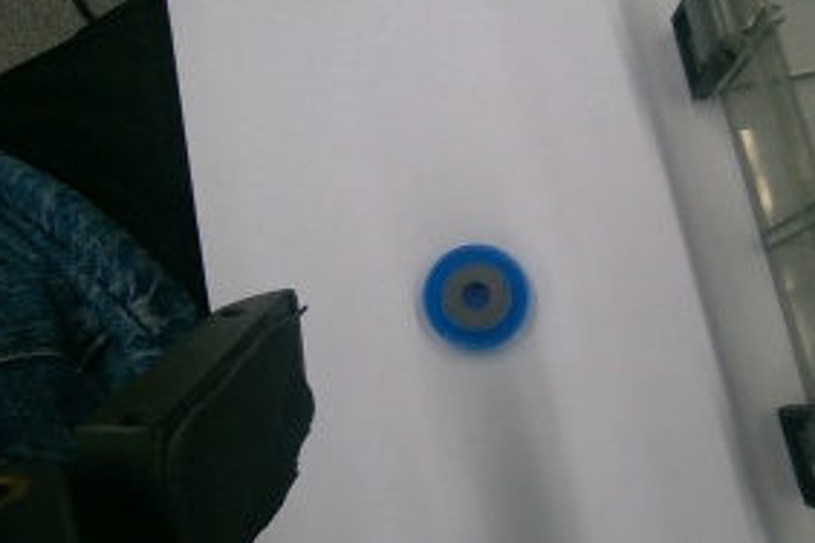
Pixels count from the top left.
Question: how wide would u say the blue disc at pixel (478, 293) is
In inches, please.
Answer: My estimate is 1.1 inches.

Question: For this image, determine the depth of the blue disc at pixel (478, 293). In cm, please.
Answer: Approximately 17.5 centimetres.

